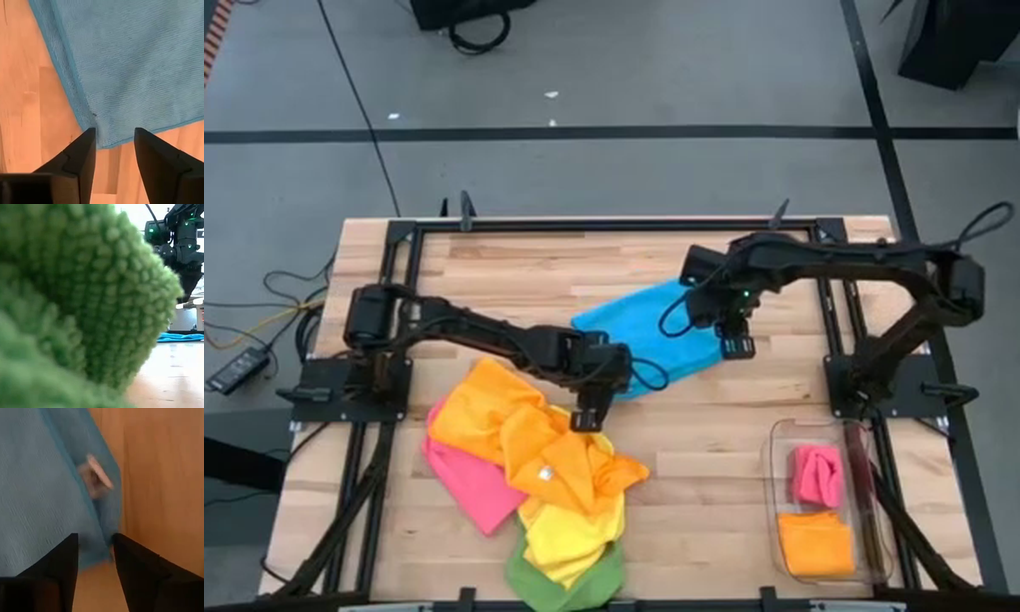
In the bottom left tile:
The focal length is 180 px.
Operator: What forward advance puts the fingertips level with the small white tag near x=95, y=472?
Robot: Looks like 0.018 meters.
